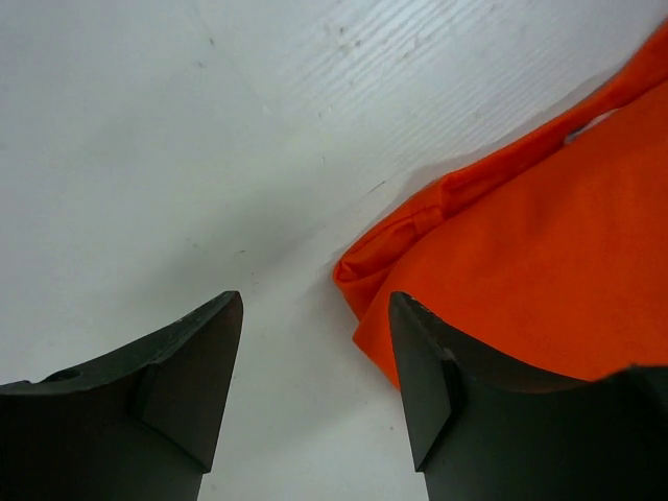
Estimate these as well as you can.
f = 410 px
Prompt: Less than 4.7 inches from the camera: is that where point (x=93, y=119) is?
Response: no

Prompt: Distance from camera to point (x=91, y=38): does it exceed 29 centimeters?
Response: no

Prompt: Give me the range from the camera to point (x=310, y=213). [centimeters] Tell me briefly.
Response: Point (x=310, y=213) sits 21.0 centimeters from the camera.

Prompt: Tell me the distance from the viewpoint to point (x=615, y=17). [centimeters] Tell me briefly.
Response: The camera sees point (x=615, y=17) at a depth of 18.9 centimeters.

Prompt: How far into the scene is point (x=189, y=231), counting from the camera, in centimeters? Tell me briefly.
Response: Seen from the camera, point (x=189, y=231) lies at a depth of 21.1 centimeters.

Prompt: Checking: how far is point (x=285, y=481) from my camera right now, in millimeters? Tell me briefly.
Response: Point (x=285, y=481) appears at a camera distance of 257 millimeters.

